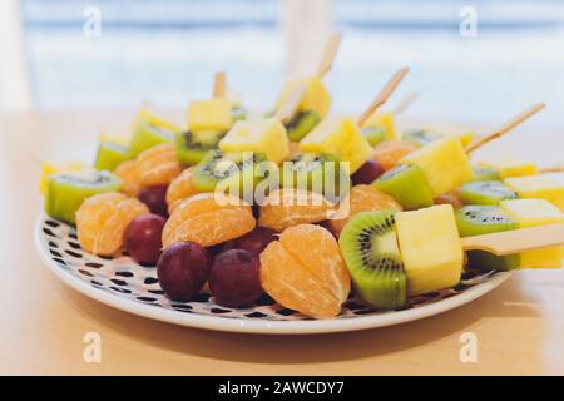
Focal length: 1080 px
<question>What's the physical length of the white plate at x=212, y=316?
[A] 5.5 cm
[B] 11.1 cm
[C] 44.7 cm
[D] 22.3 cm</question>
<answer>D</answer>
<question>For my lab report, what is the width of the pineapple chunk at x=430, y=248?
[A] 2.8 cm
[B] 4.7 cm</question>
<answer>A</answer>
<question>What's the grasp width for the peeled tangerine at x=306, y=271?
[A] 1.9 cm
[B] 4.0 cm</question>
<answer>B</answer>
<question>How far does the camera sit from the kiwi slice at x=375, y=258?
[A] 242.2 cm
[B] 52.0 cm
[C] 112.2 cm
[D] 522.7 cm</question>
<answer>B</answer>
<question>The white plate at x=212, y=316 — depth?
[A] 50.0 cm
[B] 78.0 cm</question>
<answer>A</answer>
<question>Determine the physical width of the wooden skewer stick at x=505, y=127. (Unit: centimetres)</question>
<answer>0.5 cm</answer>
